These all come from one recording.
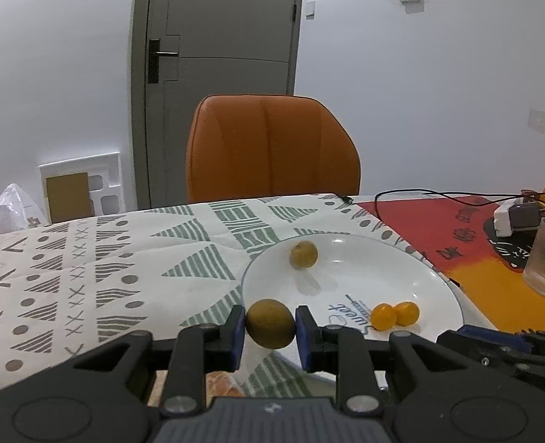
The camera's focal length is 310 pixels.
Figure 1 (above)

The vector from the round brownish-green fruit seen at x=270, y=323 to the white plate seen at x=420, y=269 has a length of 243 mm.
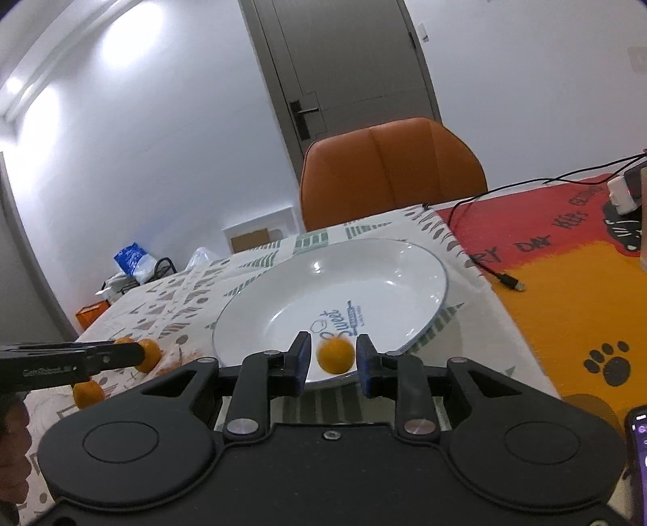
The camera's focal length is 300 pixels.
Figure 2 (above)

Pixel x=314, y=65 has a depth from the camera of 1385 mm.
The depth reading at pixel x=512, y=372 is 157 mm.
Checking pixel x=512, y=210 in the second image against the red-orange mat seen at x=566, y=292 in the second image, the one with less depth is the red-orange mat seen at x=566, y=292 in the second image.
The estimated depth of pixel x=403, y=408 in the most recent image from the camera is 64 mm.
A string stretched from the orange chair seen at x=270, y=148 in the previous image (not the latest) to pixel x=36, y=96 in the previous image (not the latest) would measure 1295 mm.
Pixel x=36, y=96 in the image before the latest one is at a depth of 1127 mm.
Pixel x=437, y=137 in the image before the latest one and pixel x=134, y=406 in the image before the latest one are 1049 mm apart.
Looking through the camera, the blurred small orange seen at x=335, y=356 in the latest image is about 124 mm away.
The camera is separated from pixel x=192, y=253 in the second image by 1838 mm.
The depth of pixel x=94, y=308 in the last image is 1895 mm.
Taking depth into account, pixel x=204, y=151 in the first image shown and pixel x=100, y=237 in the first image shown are 326 mm apart.
